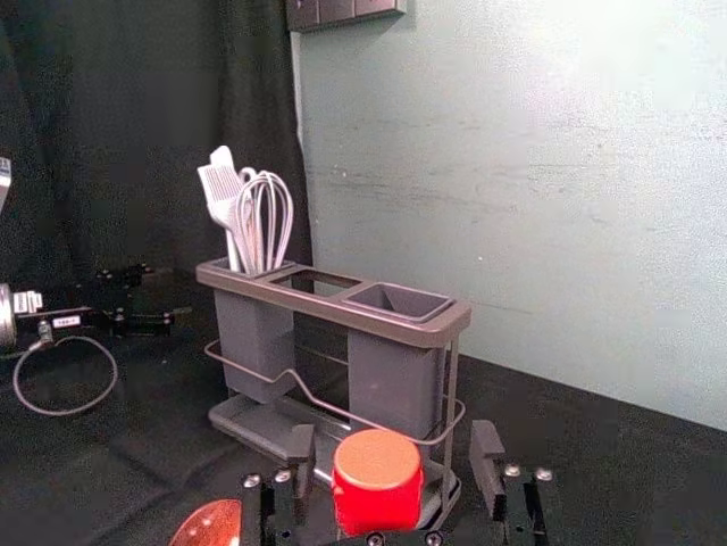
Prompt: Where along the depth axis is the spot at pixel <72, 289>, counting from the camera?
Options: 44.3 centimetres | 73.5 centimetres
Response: 44.3 centimetres

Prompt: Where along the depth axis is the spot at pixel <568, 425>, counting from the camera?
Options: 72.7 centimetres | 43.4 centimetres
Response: 43.4 centimetres

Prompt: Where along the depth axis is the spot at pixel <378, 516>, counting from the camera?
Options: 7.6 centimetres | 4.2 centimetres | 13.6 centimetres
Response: 13.6 centimetres

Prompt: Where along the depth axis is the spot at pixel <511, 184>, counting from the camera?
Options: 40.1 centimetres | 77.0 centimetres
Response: 77.0 centimetres

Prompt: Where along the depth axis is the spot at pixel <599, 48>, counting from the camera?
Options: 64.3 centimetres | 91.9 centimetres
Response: 64.3 centimetres

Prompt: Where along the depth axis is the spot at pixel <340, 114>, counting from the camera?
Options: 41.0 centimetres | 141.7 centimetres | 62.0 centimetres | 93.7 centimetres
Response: 93.7 centimetres

